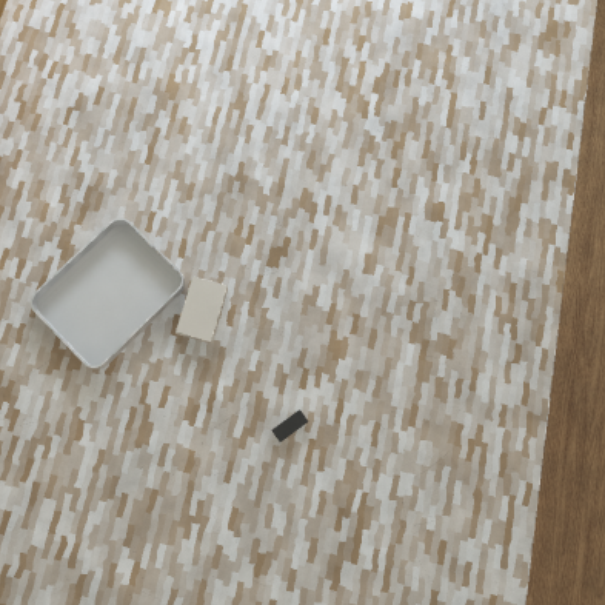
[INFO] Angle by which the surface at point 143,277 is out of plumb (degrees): 90 degrees
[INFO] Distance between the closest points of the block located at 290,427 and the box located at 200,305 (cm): 14 centimeters
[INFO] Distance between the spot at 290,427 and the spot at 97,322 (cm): 30 centimeters
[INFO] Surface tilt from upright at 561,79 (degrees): 90 degrees
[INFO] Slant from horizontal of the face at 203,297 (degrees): 0 degrees
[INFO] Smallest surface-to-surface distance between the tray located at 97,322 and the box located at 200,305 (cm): 1 centimeter
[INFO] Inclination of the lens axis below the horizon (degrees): 79 degrees
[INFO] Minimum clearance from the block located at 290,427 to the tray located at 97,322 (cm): 22 centimeters
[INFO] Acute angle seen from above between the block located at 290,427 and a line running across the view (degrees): 36 degrees
